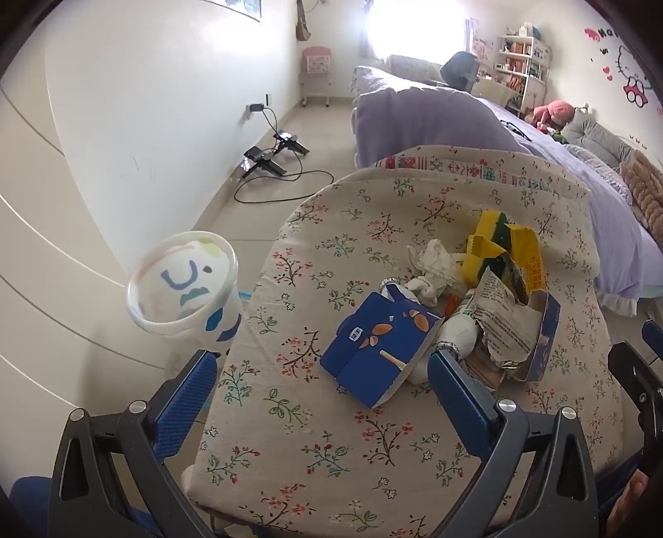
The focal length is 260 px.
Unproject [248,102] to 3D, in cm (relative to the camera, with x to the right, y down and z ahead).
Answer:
(-41.2, -96.1, 109.4)

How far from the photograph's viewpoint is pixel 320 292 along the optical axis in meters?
0.301

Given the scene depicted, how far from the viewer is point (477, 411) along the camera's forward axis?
0.062 metres

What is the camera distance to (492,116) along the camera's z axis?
28.0 cm

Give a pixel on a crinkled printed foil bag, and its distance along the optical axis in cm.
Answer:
[502, 323], 19.2 cm

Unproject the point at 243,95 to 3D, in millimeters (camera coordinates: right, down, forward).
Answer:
(-417, -942, 1008)

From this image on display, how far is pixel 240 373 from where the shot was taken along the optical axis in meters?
0.232

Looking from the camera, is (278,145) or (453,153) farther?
(278,145)

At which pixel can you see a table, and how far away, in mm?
[289, 414], 209 mm

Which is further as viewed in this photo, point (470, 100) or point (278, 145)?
point (278, 145)

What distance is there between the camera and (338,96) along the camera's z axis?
2541mm

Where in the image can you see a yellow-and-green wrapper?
(502, 244)

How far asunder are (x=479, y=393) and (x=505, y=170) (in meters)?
0.365

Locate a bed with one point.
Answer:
(538, 137)

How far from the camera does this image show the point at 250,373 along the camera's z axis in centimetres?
23.3

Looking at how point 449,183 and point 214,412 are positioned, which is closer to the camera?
point 214,412

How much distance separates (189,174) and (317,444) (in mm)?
866

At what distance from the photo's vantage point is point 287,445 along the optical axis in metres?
0.189

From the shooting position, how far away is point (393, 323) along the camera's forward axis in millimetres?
225

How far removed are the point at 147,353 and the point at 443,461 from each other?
1.835ft

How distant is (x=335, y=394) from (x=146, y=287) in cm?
35.9
